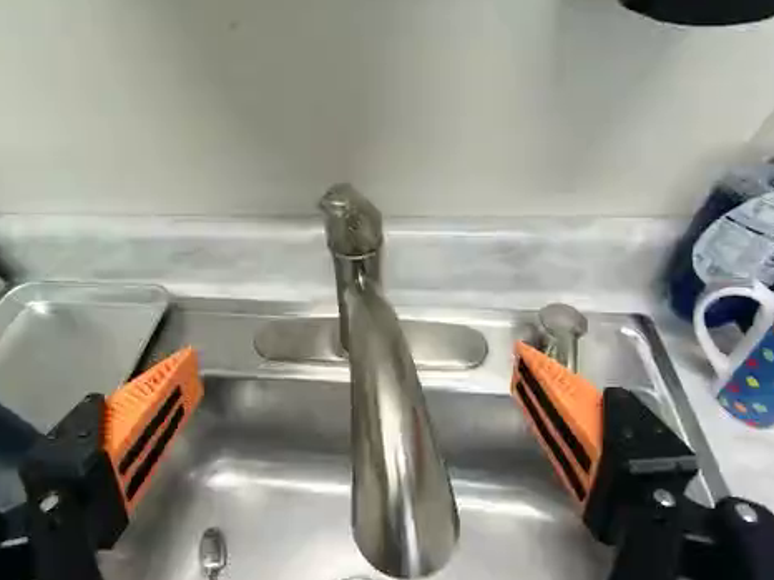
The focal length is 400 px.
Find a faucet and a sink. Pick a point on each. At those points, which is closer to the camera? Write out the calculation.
Faucet: at (399, 482), depth ≈ 17.8 cm
Sink: at (273, 474), depth ≈ 54.1 cm
Compare the depths: 17.8 < 54.1
Closer: faucet
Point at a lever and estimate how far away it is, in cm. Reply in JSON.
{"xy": [352, 225], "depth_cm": 31.0}
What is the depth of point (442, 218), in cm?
44.1
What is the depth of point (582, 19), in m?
0.291
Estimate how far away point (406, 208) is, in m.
0.440
